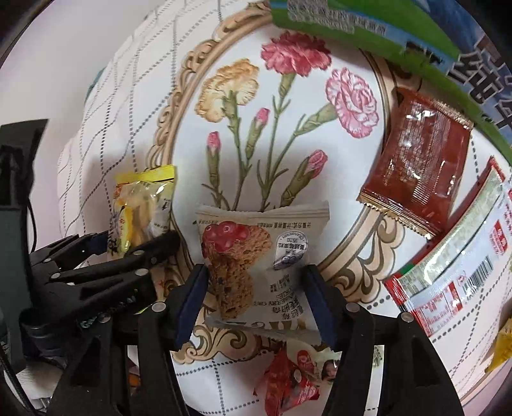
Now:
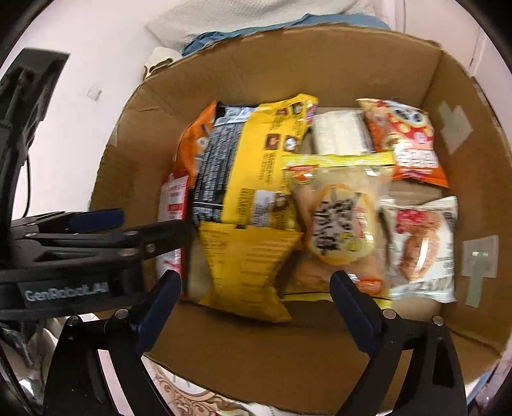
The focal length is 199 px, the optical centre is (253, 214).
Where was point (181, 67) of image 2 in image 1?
out of view
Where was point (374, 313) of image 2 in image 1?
on the gripper
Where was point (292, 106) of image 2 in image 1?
out of view
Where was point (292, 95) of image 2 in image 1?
out of view
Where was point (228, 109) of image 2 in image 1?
out of view
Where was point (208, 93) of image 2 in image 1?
out of view
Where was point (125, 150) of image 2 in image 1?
out of view
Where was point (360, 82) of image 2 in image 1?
out of view
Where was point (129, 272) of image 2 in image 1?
on the gripper
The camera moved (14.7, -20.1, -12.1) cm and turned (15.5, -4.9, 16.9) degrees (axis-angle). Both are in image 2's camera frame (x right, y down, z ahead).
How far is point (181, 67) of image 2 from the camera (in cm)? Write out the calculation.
Same point in image 1: out of view, so can't triangulate
Depth ≈ 14.9 cm
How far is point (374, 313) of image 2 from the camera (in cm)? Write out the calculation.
Same point in image 1: it moves with the camera, so can't triangulate
Depth ≈ 6.5 cm
